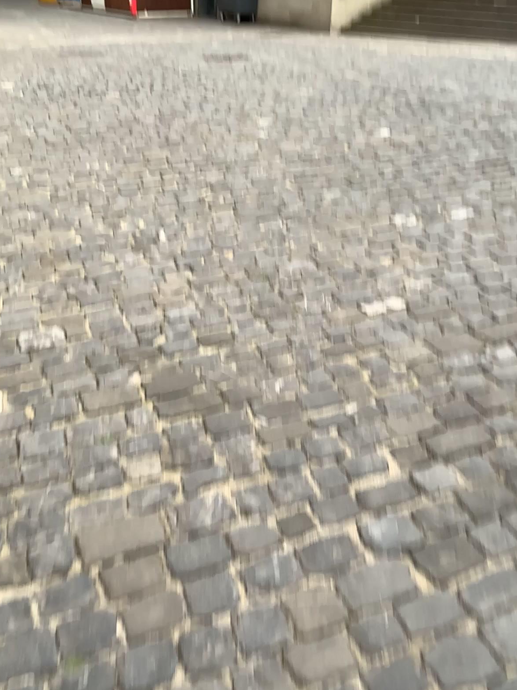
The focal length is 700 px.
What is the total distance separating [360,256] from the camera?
3.54m

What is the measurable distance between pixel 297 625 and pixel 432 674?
0.31 meters

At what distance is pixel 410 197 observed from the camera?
441cm

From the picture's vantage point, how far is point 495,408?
2339mm

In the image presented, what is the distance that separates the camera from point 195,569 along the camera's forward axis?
5.80 ft

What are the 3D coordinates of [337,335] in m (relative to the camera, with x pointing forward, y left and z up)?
(2.82, -0.32, 0.04)

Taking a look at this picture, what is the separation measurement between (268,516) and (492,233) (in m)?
2.49

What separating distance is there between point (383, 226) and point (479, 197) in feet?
2.85

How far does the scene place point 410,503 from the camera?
1951 mm

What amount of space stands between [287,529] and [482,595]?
1.67 ft

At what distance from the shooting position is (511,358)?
2621 millimetres

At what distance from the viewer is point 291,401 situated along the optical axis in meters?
2.40

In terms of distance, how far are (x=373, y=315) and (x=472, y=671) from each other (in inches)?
66.3

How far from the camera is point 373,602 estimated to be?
1.66m

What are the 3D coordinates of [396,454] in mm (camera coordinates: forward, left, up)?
(2141, -421, -332)

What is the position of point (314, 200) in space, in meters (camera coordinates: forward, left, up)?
(4.36, -0.35, 0.90)

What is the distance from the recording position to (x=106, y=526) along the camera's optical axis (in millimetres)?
1889
